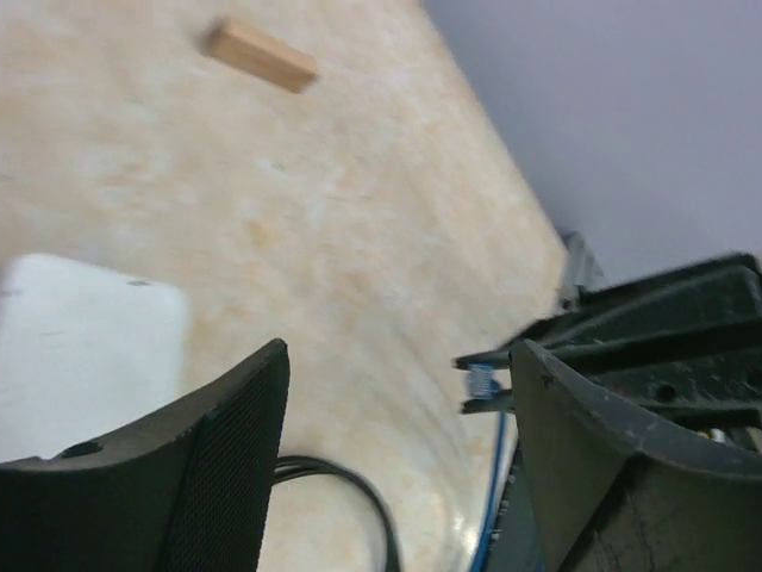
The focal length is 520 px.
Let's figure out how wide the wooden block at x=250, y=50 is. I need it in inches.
approximately 1 in
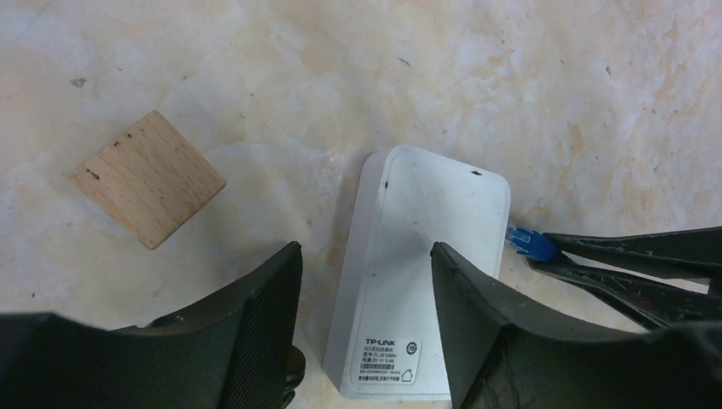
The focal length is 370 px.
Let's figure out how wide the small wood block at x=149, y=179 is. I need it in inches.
approximately 1 in
